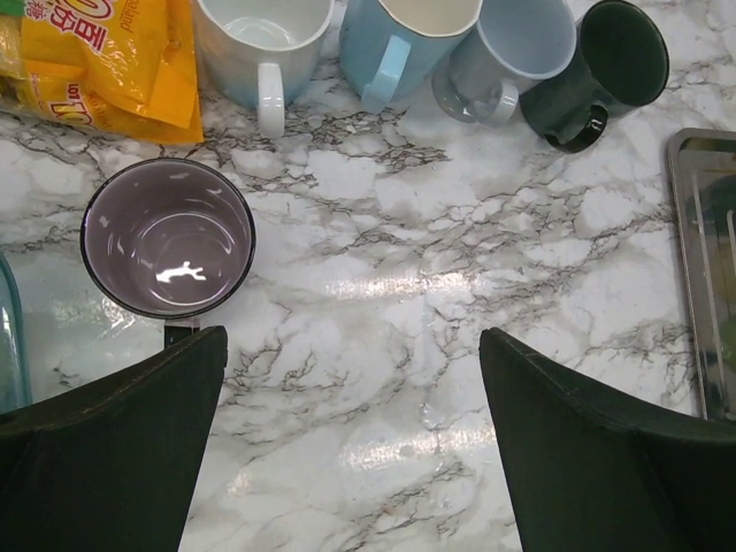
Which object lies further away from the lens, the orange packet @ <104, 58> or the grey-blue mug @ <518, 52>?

the grey-blue mug

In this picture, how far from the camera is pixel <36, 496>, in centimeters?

6.6 centimeters

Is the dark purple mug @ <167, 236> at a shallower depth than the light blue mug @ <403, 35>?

nope

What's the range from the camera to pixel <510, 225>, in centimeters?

40.9 centimeters

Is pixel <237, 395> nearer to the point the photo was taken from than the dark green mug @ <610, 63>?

yep

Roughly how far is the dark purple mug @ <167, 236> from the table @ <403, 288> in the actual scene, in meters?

0.184 meters

